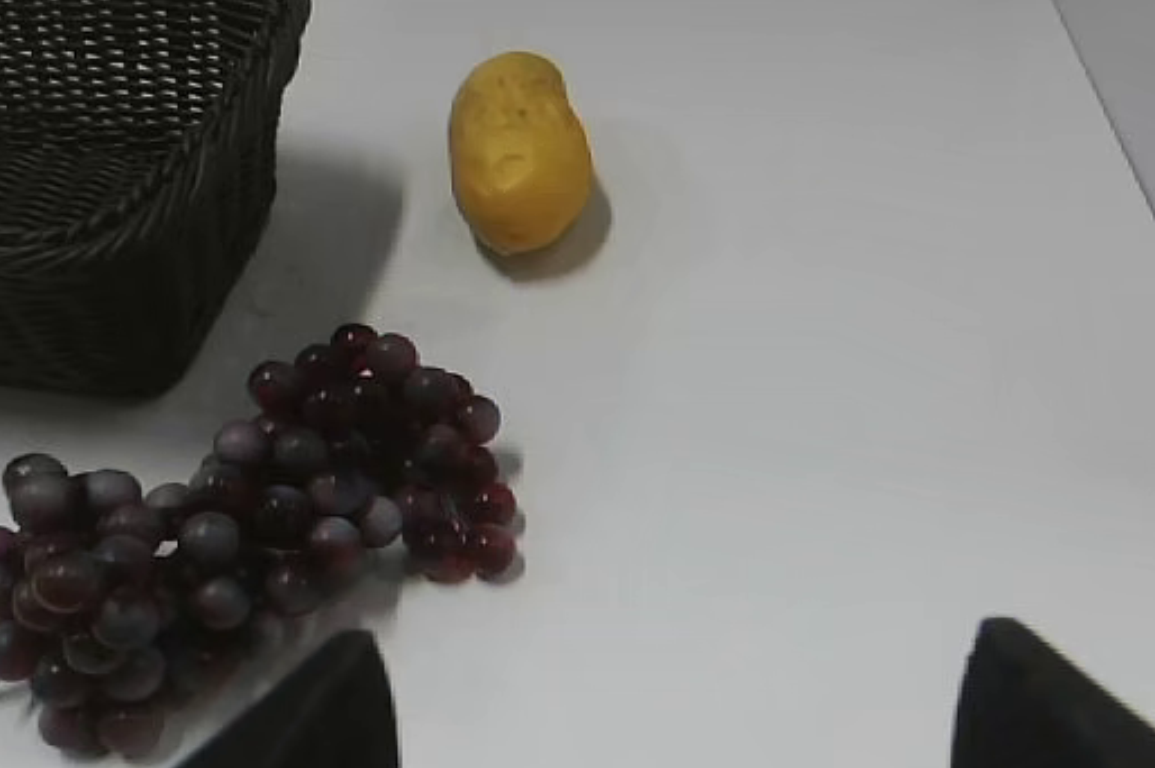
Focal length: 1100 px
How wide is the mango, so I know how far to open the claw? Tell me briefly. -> The mango: about 57 millimetres.
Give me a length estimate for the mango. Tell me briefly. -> Estimated 87 millimetres.
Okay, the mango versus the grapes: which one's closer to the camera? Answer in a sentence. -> The grapes are closer.
